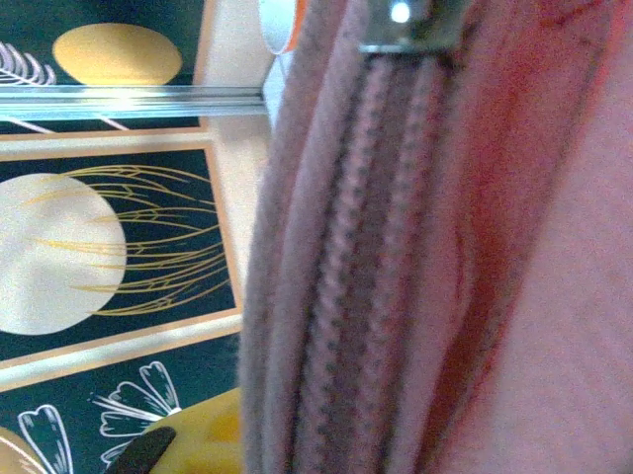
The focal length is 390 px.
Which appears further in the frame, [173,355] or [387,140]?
[173,355]

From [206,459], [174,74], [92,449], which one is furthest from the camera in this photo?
[174,74]

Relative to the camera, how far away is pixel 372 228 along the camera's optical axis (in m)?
0.066

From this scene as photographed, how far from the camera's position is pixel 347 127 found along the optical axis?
0.219ft

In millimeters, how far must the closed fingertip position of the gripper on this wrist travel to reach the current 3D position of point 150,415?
633

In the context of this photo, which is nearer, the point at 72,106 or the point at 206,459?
the point at 206,459

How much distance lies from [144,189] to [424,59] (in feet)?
2.304

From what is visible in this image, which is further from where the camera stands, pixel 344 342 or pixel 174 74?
pixel 174 74

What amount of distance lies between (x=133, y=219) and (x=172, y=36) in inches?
11.91

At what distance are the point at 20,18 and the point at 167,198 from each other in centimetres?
31.2

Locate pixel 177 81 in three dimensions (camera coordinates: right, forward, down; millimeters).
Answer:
(-250, 699, -288)

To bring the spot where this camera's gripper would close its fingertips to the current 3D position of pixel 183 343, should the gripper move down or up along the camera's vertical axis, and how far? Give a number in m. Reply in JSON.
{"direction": "down", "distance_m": 0.138}

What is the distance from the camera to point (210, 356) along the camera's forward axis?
26.26 inches

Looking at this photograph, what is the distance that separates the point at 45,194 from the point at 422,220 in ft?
2.380

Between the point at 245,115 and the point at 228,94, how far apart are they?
5.1cm

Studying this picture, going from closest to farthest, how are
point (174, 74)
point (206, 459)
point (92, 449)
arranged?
1. point (206, 459)
2. point (92, 449)
3. point (174, 74)

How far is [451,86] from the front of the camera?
0.215ft

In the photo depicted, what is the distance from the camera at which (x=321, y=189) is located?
0.067 m

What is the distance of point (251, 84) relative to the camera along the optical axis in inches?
29.65

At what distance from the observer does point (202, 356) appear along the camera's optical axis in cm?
66.2

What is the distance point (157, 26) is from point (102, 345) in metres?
0.492

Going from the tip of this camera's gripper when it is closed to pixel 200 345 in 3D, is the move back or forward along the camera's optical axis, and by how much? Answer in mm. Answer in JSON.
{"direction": "forward", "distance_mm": 573}

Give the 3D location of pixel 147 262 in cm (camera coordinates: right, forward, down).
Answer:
(-28.7, 66.4, 3.6)

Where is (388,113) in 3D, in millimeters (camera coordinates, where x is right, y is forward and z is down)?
(12, 66, -22)

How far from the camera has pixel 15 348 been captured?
0.570m

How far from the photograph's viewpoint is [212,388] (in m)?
0.657

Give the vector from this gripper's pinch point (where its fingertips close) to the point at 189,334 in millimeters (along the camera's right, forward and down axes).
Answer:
(-218, 570, 124)
